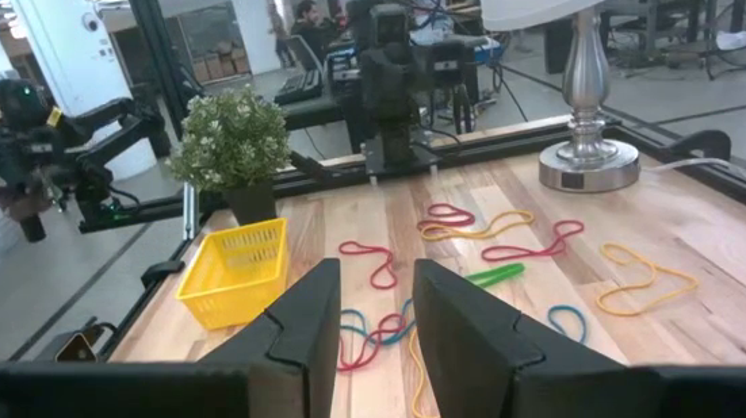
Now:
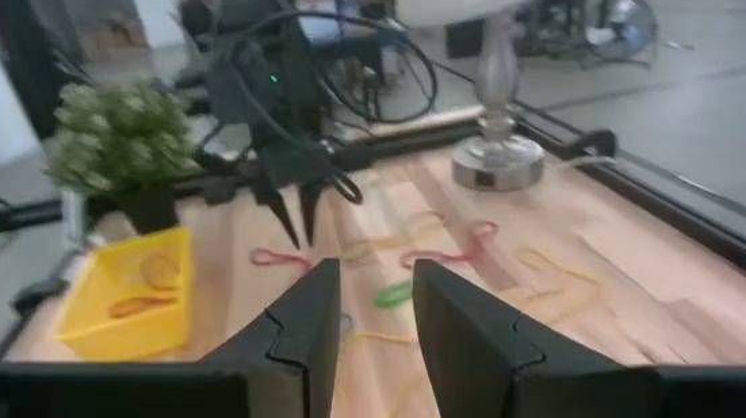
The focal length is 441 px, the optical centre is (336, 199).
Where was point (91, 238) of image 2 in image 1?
[203, 230]
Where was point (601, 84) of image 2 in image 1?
[735, 94]
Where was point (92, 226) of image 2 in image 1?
[204, 221]
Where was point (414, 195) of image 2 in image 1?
[499, 197]
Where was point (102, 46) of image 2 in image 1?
[212, 74]
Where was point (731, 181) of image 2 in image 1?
out of view
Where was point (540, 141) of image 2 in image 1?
[637, 144]
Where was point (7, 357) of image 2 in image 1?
[135, 322]
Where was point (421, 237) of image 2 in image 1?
[504, 234]
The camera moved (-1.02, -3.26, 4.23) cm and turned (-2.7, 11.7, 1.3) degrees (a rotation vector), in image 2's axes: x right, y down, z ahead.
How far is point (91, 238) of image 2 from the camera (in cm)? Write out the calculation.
Same point in image 1: (203, 230)
Lens distortion: small
Corrected for the turn = (203, 230) rotated by (2.7, -11.7, -1.3) degrees = (98, 215)
Parallax in y = 215 - 238 = -23 px
Pixels from centre = 215 - 199 = 16 px
Depth = (focal length * move down - pixels from centre * move ahead) / parallax = (441 * (-3.26) - 16 * 4.23) / (-23) = (-1437.66 - 67.68) / (-23) = -1505.34 / (-23) = 65.4 cm
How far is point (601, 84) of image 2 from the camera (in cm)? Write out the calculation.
Same point in image 1: (735, 94)
Lens distortion: small
Corrected for the turn = (735, 94) rotated by (2.7, -11.7, -1.3) degrees = (596, 81)
Parallax in x = 596 - 601 = -5 px, too small to triangulate
Estimated depth: about 345.1 cm
